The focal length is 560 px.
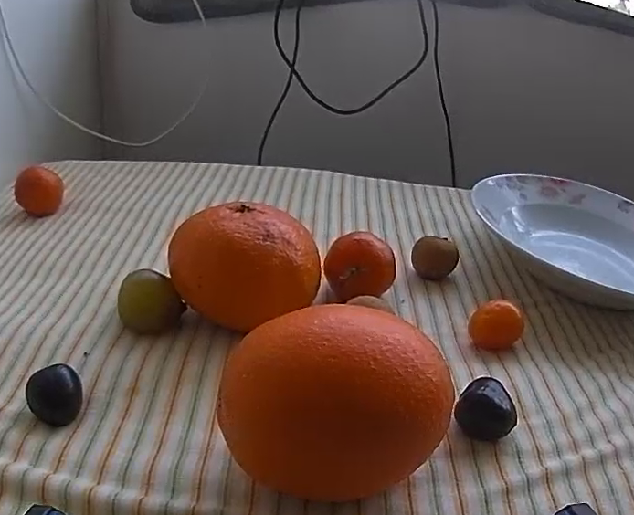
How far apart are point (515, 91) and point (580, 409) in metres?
0.469

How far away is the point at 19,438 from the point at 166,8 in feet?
1.697

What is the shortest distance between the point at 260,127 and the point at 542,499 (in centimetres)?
53.0

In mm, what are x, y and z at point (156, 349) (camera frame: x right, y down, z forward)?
(-73, 41, 247)

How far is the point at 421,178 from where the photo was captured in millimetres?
656

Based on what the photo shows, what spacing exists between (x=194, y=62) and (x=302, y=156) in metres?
0.167

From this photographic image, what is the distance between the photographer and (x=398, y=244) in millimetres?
361

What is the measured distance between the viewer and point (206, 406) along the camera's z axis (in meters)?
0.217

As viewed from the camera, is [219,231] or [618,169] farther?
[618,169]

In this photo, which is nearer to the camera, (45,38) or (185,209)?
(185,209)

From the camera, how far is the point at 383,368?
0.158 m

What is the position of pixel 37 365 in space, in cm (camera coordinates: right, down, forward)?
(-12.8, 4.6, 23.1)

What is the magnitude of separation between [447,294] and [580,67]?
43.0 cm

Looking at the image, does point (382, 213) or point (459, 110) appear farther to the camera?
point (459, 110)

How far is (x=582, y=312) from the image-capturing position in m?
0.305

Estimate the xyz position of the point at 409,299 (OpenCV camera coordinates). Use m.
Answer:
(0.051, 0.022, 0.305)

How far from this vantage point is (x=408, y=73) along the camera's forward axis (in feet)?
1.785

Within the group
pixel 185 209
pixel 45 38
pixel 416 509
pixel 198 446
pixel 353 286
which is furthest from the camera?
pixel 45 38

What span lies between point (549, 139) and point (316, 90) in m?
0.277

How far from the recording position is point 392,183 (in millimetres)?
454

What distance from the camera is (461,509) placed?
17.7 centimetres

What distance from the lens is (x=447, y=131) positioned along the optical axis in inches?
24.74

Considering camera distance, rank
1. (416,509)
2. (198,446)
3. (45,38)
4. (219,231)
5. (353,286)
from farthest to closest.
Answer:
(45,38) → (353,286) → (219,231) → (198,446) → (416,509)
